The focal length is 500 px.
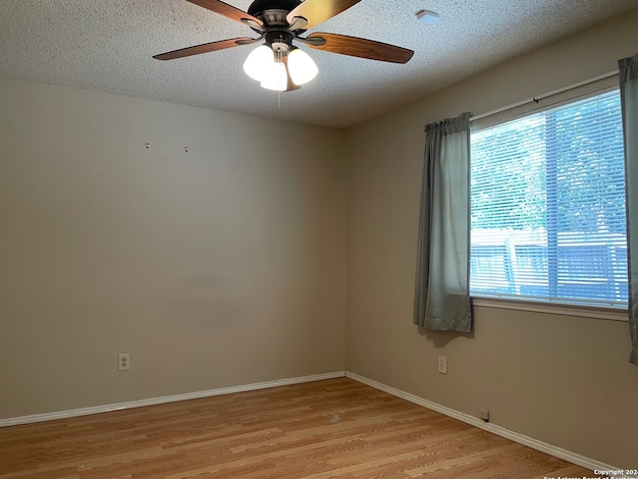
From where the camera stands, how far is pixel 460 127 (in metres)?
3.54

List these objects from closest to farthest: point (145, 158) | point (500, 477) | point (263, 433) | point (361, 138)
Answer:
point (500, 477) → point (263, 433) → point (145, 158) → point (361, 138)

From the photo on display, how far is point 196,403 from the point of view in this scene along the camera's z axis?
3.90 m

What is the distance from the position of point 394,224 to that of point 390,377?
4.22 ft

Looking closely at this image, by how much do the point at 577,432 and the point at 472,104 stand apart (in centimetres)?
217

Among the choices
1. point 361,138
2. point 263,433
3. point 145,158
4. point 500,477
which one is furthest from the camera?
point 361,138

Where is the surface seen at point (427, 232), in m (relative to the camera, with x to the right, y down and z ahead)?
(0.81, -0.05, 3.74)

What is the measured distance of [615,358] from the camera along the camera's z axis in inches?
103

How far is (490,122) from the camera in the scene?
3357 mm

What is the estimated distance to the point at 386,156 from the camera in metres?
4.35

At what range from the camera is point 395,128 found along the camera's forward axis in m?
4.25

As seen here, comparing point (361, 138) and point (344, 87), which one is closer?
point (344, 87)

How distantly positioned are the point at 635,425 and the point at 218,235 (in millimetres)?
3126

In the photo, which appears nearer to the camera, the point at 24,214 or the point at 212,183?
the point at 24,214

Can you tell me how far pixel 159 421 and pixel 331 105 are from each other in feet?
9.01

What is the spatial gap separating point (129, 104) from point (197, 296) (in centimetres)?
161

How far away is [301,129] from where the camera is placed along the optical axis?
467 cm

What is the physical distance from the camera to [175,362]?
13.1 ft

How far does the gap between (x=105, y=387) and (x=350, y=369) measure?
216 centimetres

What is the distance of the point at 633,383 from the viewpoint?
8.31ft

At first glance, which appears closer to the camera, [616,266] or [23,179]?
[616,266]

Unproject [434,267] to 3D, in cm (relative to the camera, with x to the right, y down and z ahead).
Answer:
(83, 20, 361)

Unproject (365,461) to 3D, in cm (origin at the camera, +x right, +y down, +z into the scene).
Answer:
(26, 123, 277)
